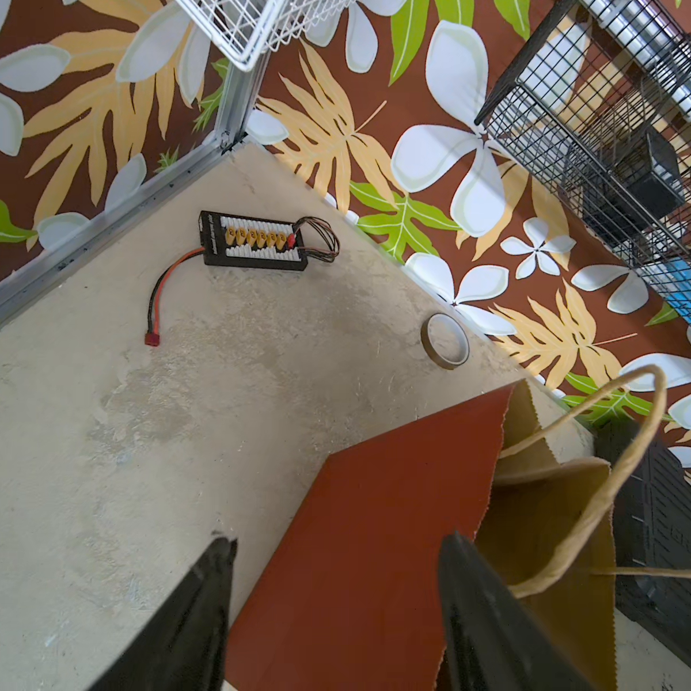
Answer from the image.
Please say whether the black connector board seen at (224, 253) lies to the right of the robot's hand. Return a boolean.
false
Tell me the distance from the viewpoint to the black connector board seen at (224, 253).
485 mm
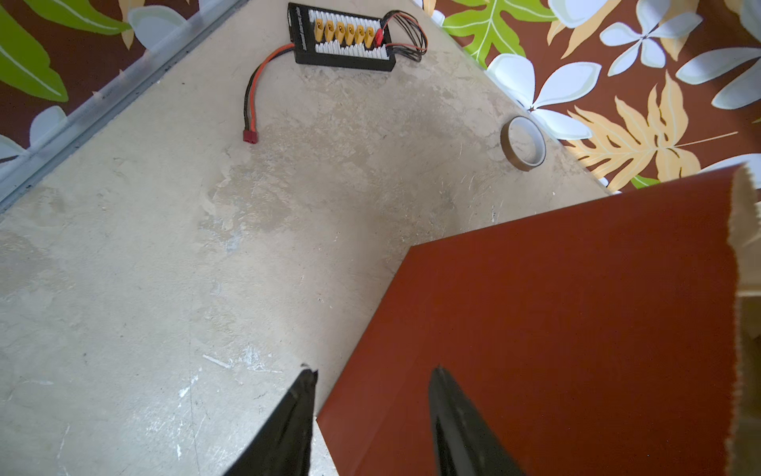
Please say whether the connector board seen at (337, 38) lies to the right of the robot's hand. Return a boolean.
false
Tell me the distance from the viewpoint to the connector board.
350 mm
